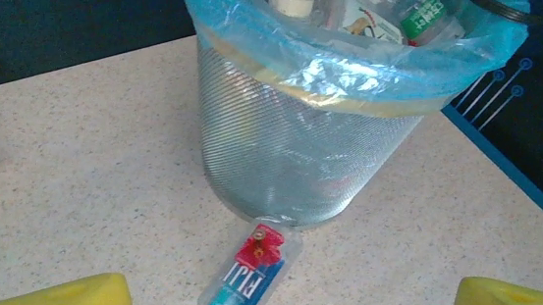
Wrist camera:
Considering only the image's vertical axis, the way the white cap seen at (x=291, y=2) lies from the labelled bottle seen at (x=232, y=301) is up.
Increasing the gripper's distance from the labelled bottle requires a lateral move to the right.
